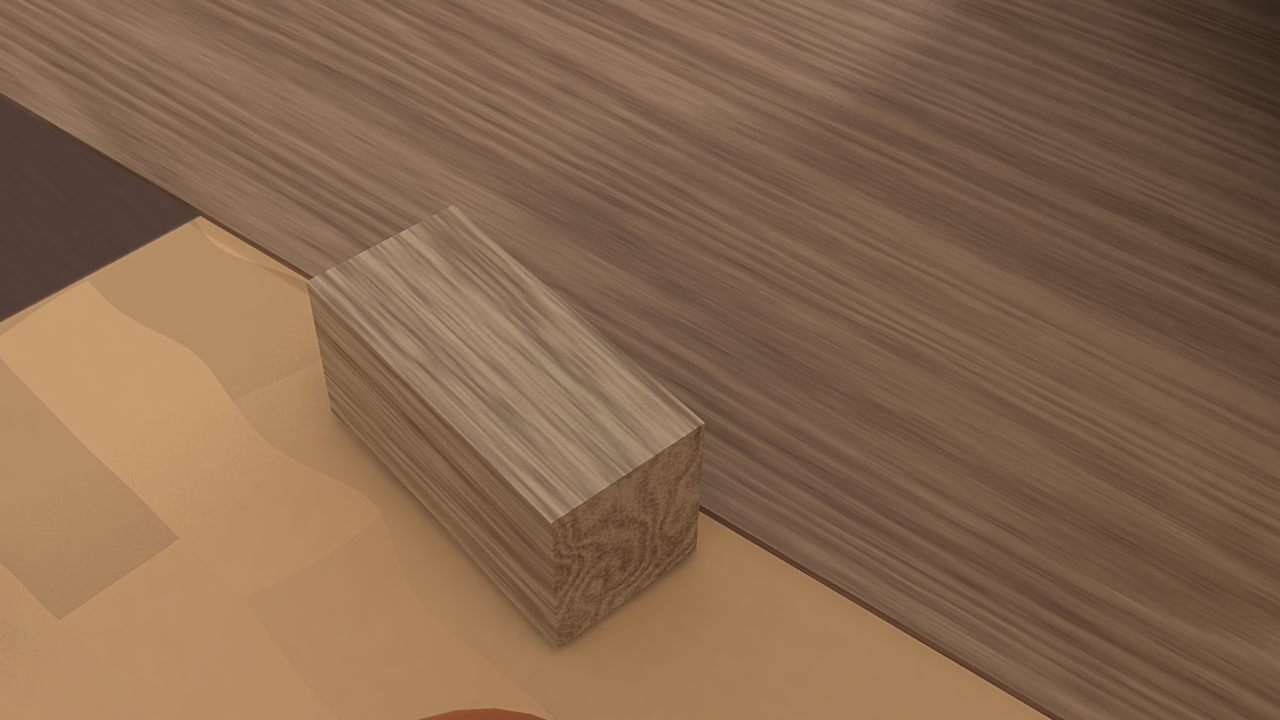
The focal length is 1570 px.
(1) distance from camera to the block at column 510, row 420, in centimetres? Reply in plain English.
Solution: From the viewpoint of this photo, the block at column 510, row 420 is 27.0 cm away.
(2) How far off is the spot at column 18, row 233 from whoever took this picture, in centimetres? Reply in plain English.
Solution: In this image, the depth of the spot at column 18, row 233 is roughly 145.9 cm.
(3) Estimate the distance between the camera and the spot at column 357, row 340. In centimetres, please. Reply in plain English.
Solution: Judging by eye, the spot at column 357, row 340 is 28.6 cm from the camera.
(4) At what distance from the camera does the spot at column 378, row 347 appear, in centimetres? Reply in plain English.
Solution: The camera sees the spot at column 378, row 347 at a depth of 28.1 cm.
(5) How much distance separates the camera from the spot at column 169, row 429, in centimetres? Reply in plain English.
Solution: The spot at column 169, row 429 has a depth from the camera of 31.8 cm.
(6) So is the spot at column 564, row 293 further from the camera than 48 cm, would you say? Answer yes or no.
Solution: No.
